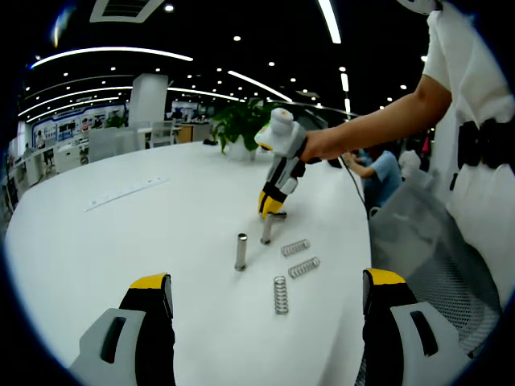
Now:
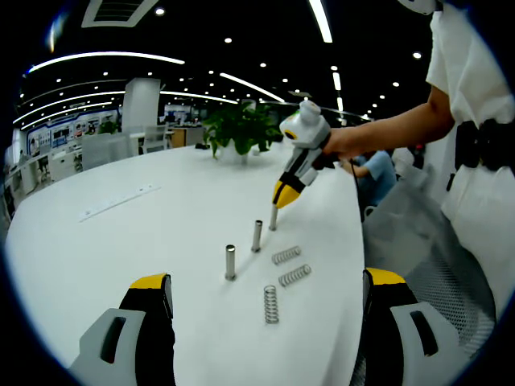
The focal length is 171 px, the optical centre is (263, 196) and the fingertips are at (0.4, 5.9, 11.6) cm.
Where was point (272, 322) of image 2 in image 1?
[281, 313]
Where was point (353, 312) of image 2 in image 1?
[356, 306]
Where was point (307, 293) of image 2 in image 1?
[315, 285]
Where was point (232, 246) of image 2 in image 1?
[244, 235]
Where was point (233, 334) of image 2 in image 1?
[242, 324]
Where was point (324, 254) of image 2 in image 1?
[331, 248]
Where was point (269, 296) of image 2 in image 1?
[279, 287]
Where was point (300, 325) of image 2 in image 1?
[309, 316]
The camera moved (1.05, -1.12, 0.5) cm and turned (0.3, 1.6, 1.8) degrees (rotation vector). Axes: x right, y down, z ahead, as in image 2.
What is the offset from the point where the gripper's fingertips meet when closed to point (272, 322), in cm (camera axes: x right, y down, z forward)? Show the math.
Same point in image 1: (281, 313)
Lens distortion: too large to triangulate
Depth by eye ≈ 16.2 cm
Right of the camera ≈ 1.0 cm
Down from the camera ≈ 15.0 cm
From the fingertips = (right, down, depth) − fingertips = (1.0, 15.0, 16.2) − (0.4, 5.9, 11.6) = (0.6, 9.1, 4.6) cm
Would the fingertips close on that exact spot? no
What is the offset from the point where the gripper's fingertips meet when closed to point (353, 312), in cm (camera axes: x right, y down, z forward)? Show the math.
Same point in image 1: (356, 306)
Lens distortion: too large to triangulate
Depth by eye ≈ 17.2 cm
Right of the camera ≈ 12.5 cm
Down from the camera ≈ 16.2 cm
From the fingertips = (right, down, depth) − fingertips = (12.5, 16.2, 17.2) − (0.4, 5.9, 11.6) = (12.1, 10.3, 5.6) cm
Would the fingertips close on that exact spot? no
